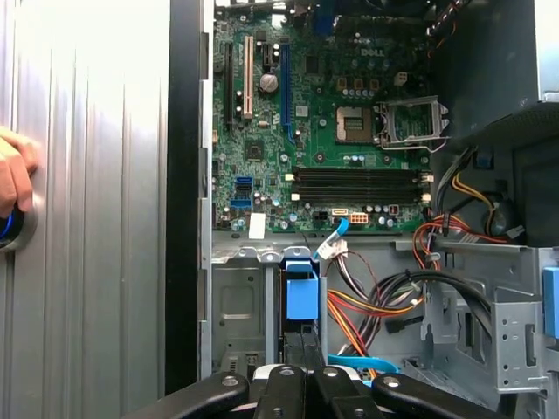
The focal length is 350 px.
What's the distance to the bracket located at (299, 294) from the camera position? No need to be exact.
23 cm

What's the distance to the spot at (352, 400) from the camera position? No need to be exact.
9 cm

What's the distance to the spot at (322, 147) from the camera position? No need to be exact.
38 cm

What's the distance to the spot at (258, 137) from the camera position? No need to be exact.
37 cm

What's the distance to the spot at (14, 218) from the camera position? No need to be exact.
34 cm

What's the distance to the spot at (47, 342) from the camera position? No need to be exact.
36 cm

